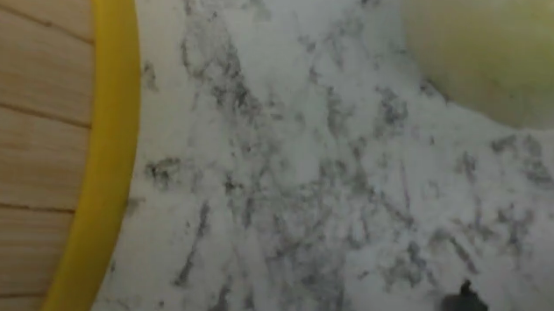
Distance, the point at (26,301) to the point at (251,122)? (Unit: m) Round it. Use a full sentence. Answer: The distance of the point at (26,301) from the point at (251,122) is about 0.06m.
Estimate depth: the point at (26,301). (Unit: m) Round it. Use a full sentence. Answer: From where the picture was taken, the point at (26,301) is about 0.17m away.
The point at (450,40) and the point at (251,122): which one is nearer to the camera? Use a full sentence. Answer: Comparing how far the point at (450,40) and the point at (251,122) are from the camera, the nearer is the point at (450,40).
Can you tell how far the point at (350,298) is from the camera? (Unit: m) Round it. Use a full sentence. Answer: The point at (350,298) lies at roughly 0.16m from the camera.
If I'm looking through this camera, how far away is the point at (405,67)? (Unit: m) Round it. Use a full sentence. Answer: From where the picture was taken, the point at (405,67) is about 0.16m away.
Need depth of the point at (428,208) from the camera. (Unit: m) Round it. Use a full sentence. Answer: The estimated depth of the point at (428,208) from the camera is 0.15m.
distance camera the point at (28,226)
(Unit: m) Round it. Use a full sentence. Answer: In camera coordinates, the point at (28,226) has a depth of 0.16m.
